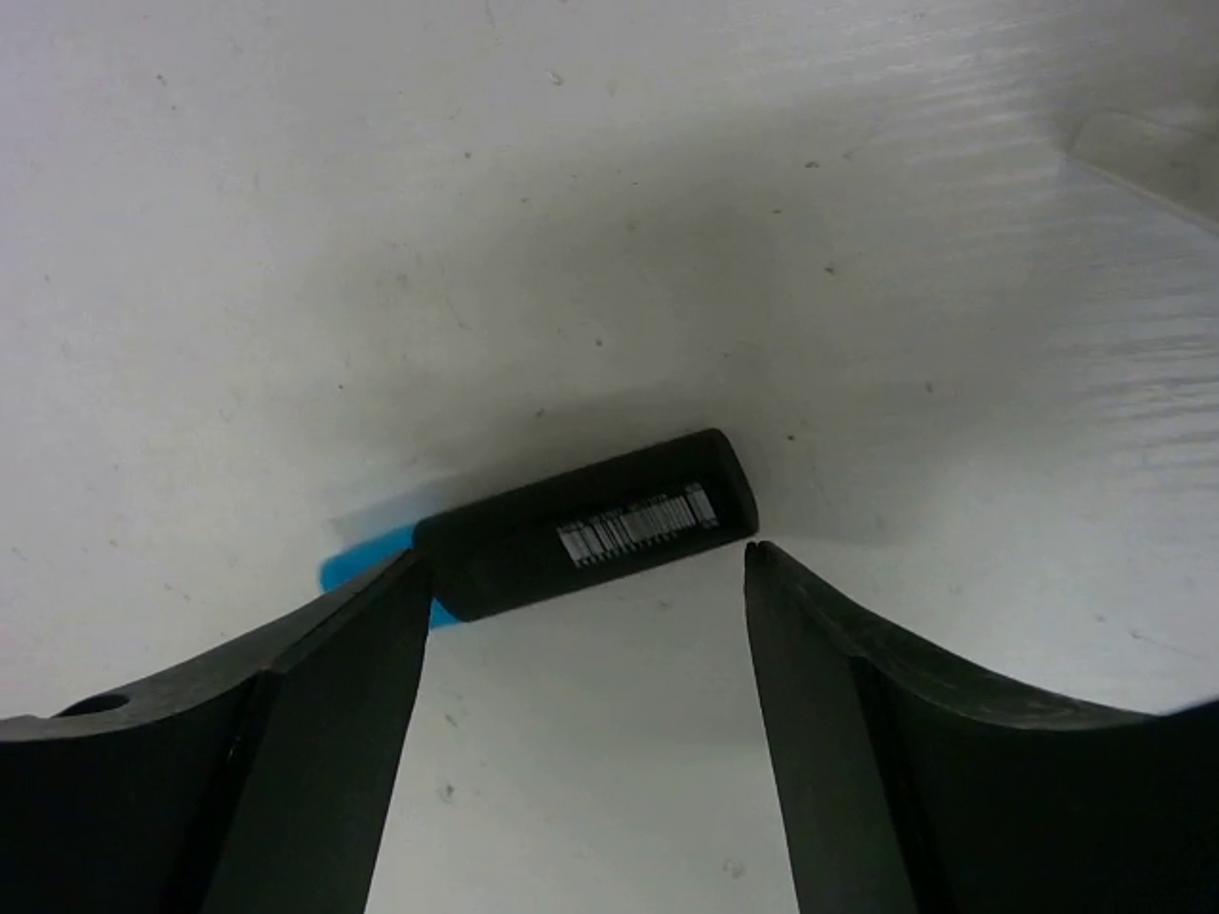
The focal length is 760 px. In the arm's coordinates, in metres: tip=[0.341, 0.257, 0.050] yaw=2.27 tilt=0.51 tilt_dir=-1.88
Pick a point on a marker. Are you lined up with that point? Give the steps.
Marker: at (581, 524)
Spot straight below the gripper: (598, 539)
Offset right in the picture ≈ -0.003 m
Offset up in the picture ≈ 0.004 m
Picture right, in the arm's axes = (cos(yaw), sin(yaw)) = (cos(2.27), sin(2.27)) = (-0.644, 0.765)
Picture up, in the arm's axes = (-sin(yaw), cos(yaw)) = (-0.765, -0.644)
Move = offset right × picture right + offset up × picture up = -0.003 × (-0.644, 0.765) + 0.004 × (-0.765, -0.644) = (-0.001, -0.005) m
New position = tip + move = (0.341, 0.257) + (-0.001, -0.005) = (0.340, 0.252) m
Distance to move = √((-0.001)² + (-0.005)²) = 0.005 m
Lined up (within 0.02 m)? 0.005 < 0.02, so yes
